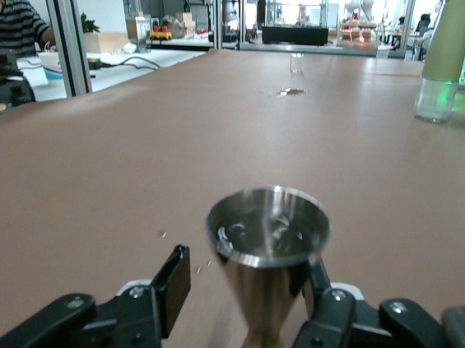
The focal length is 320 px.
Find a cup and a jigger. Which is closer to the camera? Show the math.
Cup: at (50, 60), depth ≈ 85.8 cm
Jigger: at (267, 233), depth ≈ 16.1 cm
Compare the depths: 16.1 < 85.8
Closer to the camera: jigger
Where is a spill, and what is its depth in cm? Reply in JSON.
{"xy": [285, 92], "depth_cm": 86.8}
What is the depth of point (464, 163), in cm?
46.9
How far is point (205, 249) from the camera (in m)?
0.277
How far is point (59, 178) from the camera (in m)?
0.382
